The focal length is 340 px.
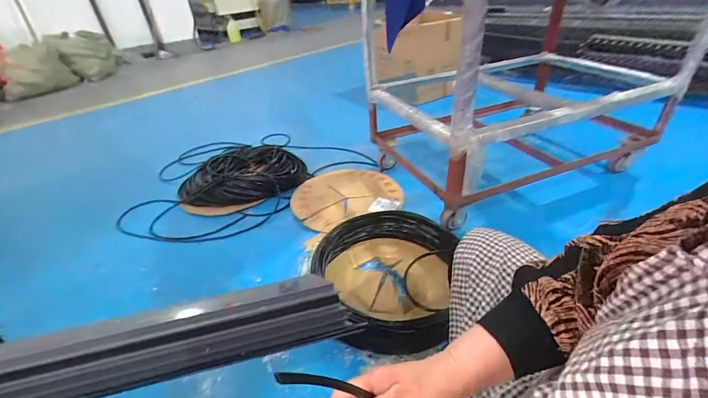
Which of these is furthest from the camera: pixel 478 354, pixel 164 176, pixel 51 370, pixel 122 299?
pixel 164 176

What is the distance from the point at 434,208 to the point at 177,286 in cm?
94.2

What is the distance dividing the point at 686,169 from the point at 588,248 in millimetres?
1399

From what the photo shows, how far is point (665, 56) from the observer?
2032 millimetres

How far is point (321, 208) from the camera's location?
1.388 m

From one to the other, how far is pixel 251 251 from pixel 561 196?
1234 millimetres

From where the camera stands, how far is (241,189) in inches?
54.91

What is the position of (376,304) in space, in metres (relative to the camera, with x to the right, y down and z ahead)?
(0.066, 0.304, 0.978)

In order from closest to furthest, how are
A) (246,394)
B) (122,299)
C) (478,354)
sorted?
(478,354)
(246,394)
(122,299)

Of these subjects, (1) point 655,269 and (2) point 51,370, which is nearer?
(1) point 655,269

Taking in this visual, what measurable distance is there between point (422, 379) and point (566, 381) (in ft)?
0.395

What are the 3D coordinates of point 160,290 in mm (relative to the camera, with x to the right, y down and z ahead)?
(-631, 299, 1105)

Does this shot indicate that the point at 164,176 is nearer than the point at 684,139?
No

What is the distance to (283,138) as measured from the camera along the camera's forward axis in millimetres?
2028

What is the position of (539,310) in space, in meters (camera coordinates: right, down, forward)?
(0.181, 0.109, 0.330)

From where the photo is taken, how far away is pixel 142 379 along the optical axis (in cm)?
38.4

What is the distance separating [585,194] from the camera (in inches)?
54.05

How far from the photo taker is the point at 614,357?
0.202 m

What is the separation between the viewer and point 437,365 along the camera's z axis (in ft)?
1.037

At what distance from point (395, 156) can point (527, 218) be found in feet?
1.811

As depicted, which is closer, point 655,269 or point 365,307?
point 655,269

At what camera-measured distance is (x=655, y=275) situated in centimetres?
21.3

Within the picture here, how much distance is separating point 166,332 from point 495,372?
34.9cm
